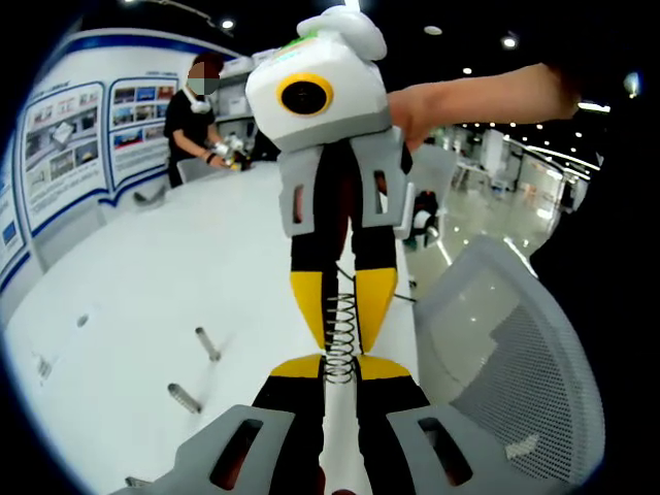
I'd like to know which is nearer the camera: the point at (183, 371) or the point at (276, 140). Of the point at (183, 371) and the point at (276, 140), the shallower in depth is the point at (276, 140).
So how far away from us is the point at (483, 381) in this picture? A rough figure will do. Along the camera's viewing axis, the point at (483, 381) is 0.18 m out.
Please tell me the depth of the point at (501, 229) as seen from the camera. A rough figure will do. The distance between the lens and the point at (501, 229) is 2.85 m.
